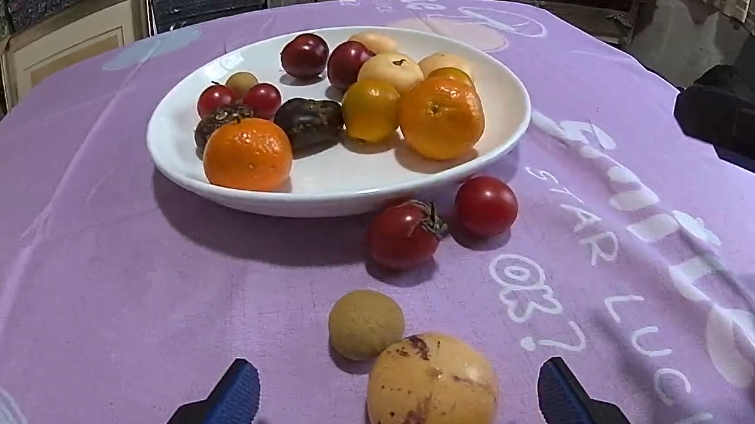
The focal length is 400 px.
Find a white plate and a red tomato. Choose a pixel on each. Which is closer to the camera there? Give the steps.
White plate: at (345, 179), depth ≈ 22.0 cm
Red tomato: at (487, 206), depth ≈ 18.9 cm
Comparison: 18.9 < 22.0
Closer to the camera: red tomato
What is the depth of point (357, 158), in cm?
23.5
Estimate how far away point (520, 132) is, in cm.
20.5
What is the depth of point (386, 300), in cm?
15.2
